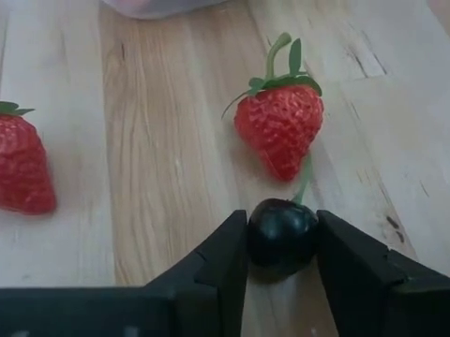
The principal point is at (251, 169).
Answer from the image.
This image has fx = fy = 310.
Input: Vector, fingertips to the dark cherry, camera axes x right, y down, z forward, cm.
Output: (-0.1, -0.2, -1.3)
